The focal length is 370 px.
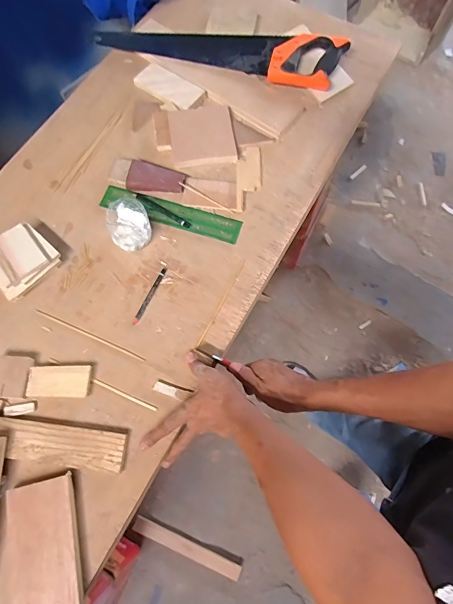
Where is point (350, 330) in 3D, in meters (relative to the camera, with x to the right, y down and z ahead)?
(0.474, 0.107, 1.418)

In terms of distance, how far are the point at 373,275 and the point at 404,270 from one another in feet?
0.43

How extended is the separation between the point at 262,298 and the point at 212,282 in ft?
2.66

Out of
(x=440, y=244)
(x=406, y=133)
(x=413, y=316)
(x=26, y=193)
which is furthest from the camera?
(x=406, y=133)

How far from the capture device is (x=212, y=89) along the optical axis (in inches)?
28.53

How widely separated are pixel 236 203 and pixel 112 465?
18.11 inches

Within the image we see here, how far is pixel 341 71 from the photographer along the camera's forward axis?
755 mm

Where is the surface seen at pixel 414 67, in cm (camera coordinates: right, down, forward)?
(90.4, -113.1, 179.1)

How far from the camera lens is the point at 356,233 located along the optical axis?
1.47m

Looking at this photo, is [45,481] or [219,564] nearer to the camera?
[45,481]

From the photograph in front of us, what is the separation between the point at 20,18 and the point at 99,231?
58.7 cm

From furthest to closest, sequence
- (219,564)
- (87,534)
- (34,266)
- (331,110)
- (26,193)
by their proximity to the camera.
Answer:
(219,564)
(331,110)
(26,193)
(34,266)
(87,534)

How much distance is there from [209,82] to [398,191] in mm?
1158

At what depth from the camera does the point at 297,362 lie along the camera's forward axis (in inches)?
54.07

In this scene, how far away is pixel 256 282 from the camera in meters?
0.62

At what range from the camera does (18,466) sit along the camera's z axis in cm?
51.7

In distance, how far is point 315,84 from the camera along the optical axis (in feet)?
2.37

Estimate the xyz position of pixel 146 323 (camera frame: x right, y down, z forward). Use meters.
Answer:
(-0.127, 0.034, 0.590)

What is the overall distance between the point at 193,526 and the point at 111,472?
31.77 inches

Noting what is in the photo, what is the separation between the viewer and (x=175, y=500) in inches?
47.04

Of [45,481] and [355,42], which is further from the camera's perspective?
[355,42]

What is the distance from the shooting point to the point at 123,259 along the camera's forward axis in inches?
24.67

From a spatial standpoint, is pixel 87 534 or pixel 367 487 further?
pixel 367 487
